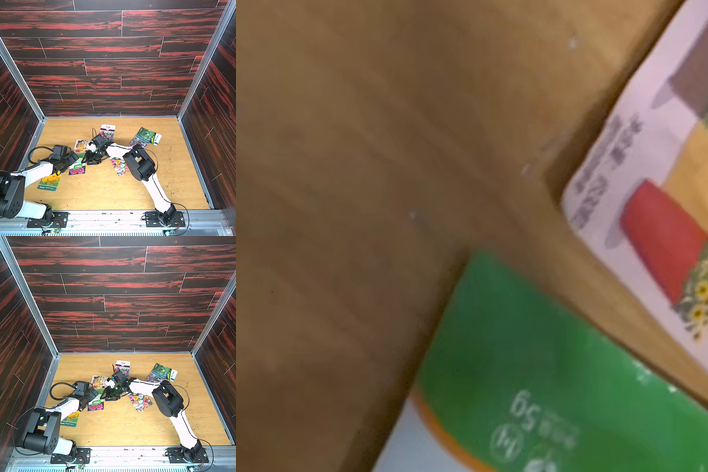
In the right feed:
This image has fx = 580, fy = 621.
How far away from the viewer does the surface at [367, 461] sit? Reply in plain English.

The depth of the surface at [367, 461] is 4.4 inches.

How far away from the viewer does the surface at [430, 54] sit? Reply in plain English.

The depth of the surface at [430, 54] is 4.7 inches.

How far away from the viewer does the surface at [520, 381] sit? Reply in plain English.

The depth of the surface at [520, 381] is 4.9 inches.

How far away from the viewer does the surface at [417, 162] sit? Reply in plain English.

The depth of the surface at [417, 162] is 4.6 inches.

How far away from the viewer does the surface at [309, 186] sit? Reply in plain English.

The depth of the surface at [309, 186] is 4.2 inches.

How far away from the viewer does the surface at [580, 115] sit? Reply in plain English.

The depth of the surface at [580, 115] is 5.4 inches.

